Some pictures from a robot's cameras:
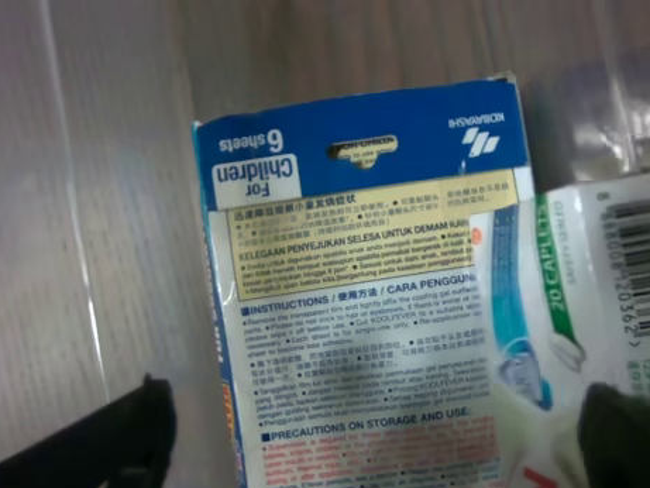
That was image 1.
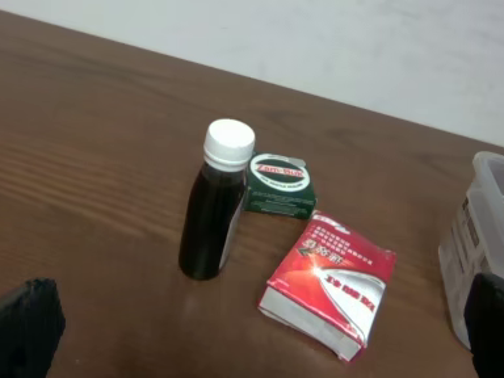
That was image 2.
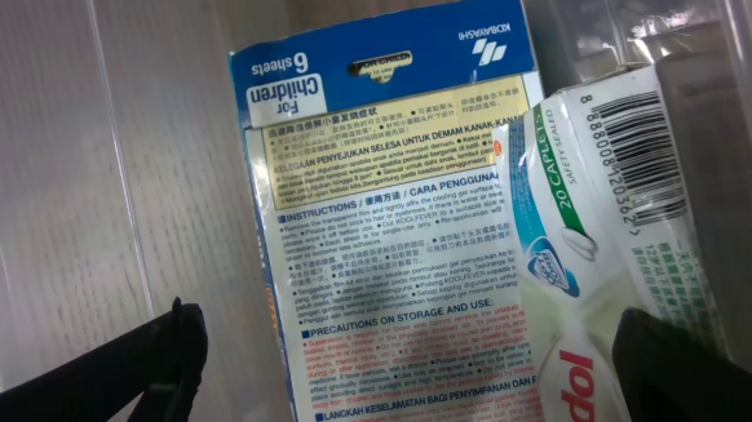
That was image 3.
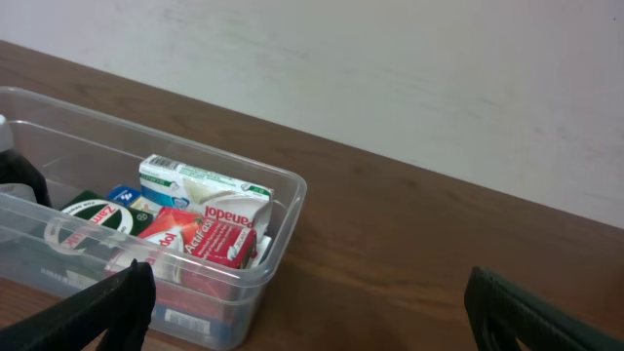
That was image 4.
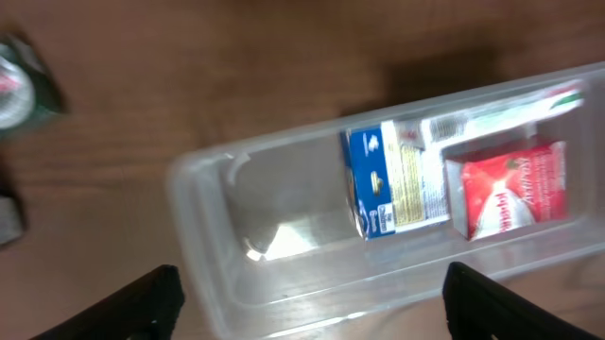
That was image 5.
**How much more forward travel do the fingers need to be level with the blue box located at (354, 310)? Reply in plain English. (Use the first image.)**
That'd be 4.5 cm.

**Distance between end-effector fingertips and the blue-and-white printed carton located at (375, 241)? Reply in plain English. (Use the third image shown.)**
Around 4.6 cm, I'd say.

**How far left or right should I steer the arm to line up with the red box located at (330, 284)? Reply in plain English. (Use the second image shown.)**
Something like 5.0 cm to the right.

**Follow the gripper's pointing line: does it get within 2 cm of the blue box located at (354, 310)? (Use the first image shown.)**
Yes.

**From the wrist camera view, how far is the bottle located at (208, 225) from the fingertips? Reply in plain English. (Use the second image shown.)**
The gap is 18.0 cm.

